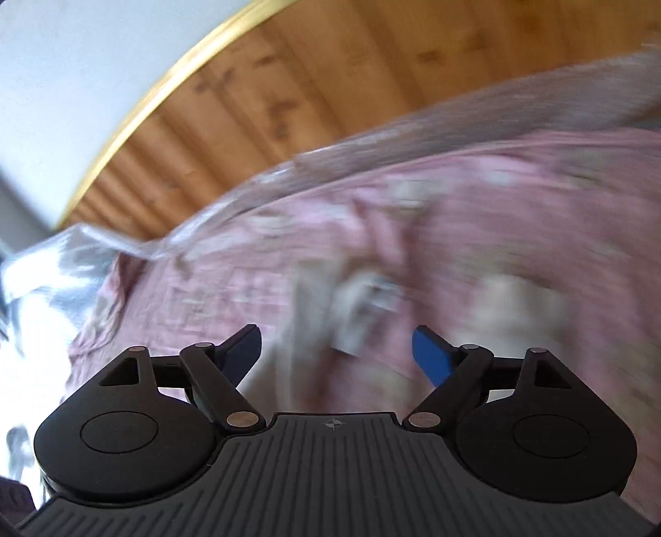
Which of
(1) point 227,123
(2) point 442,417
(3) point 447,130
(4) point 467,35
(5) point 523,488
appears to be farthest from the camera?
(1) point 227,123

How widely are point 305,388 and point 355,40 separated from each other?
0.810 ft

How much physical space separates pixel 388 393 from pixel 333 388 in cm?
3.1

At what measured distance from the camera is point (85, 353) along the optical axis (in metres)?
0.38

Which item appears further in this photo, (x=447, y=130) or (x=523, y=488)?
(x=447, y=130)

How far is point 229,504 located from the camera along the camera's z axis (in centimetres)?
3.8

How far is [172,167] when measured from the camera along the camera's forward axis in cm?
33.9

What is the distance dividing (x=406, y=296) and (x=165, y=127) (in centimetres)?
32.3

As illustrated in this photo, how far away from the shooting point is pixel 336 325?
6.95 inches

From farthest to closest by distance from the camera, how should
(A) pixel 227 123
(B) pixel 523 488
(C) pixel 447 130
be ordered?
(A) pixel 227 123, (C) pixel 447 130, (B) pixel 523 488

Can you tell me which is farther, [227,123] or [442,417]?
[227,123]

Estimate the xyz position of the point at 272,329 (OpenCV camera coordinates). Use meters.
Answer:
(-0.043, 0.039, 0.200)

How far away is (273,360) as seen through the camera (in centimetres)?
18.4

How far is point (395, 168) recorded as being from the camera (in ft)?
0.75

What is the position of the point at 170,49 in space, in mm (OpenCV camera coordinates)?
(-165, -220, 211)

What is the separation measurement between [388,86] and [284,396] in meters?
0.24

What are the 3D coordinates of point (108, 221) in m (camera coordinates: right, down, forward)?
(-0.447, -0.099, 0.473)

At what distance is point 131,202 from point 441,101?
1.539 ft

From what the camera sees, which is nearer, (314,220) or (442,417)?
(442,417)

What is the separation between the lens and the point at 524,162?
17.1cm

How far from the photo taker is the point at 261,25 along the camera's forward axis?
0.617 feet

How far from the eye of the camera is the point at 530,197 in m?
0.16

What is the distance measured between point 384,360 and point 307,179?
19.2 centimetres
